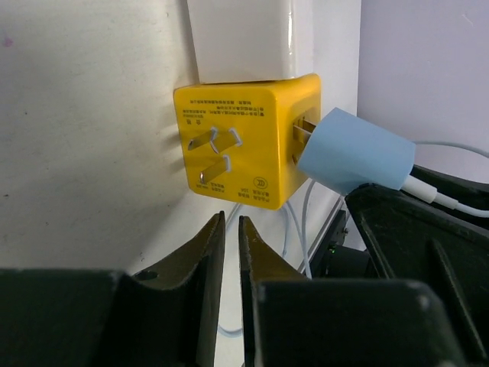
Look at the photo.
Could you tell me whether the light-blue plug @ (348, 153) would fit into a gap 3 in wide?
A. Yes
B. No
A. Yes

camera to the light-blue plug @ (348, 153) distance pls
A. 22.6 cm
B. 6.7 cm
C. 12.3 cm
C. 12.3 cm

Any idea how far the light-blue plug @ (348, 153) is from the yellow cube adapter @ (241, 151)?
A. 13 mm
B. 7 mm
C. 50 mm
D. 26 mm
C. 50 mm

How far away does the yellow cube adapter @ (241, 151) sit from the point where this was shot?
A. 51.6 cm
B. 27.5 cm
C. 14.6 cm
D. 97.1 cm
C. 14.6 cm

